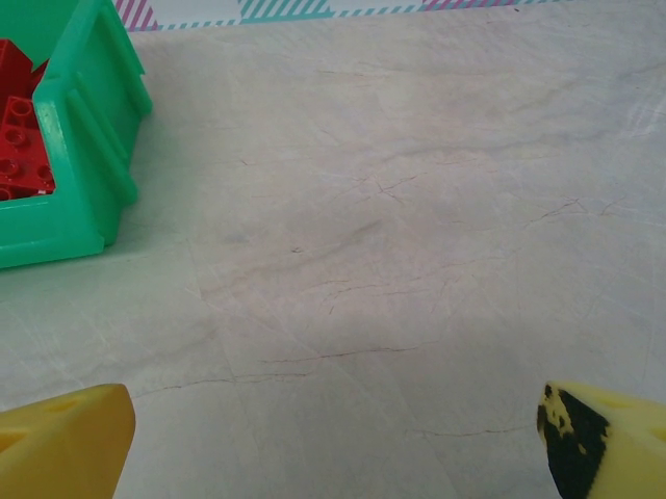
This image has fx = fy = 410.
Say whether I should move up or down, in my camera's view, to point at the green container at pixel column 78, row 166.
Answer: To line up on the green container at pixel column 78, row 166, the camera view shows the gripper should go up.
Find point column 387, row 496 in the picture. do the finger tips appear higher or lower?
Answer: The finger tips are higher in the picture.
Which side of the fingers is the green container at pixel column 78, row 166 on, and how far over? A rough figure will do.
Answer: The horizontal offset in the image from the tool tip to the green container at pixel column 78, row 166 is 11 centimetres to the left.
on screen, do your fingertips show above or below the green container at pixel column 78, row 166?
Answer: In the picture, the fingertips are below the green container at pixel column 78, row 166.
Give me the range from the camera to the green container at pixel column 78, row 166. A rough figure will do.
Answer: The distance from the camera to the green container at pixel column 78, row 166 is 18 centimetres.
